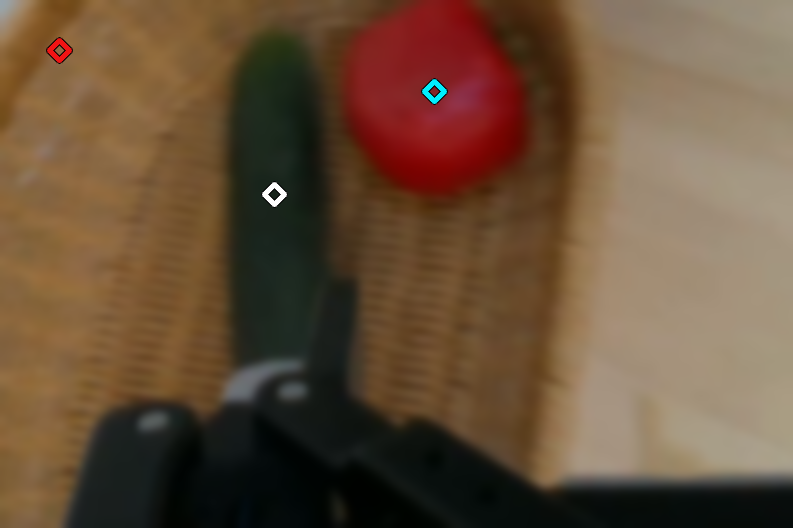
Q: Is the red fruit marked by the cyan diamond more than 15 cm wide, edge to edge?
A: No.
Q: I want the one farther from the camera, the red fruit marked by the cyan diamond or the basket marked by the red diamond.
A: The basket.
